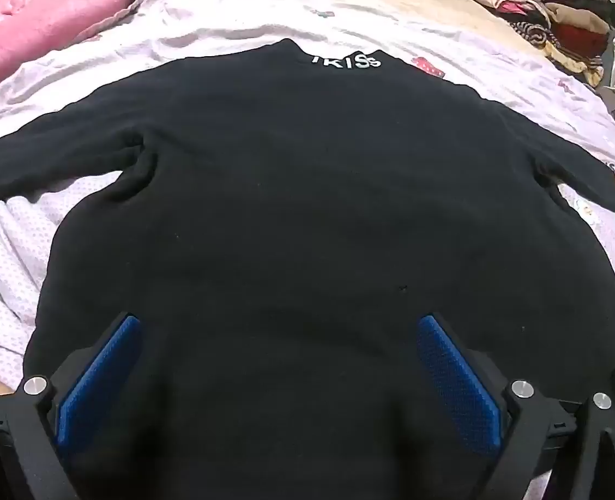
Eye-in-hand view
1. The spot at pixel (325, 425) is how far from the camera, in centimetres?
13.8
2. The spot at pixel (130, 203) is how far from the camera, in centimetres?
18.1
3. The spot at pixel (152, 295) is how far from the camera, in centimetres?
15.4
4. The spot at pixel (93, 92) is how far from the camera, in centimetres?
27.2
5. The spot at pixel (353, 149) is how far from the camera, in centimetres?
25.4
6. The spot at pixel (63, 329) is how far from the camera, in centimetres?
12.8
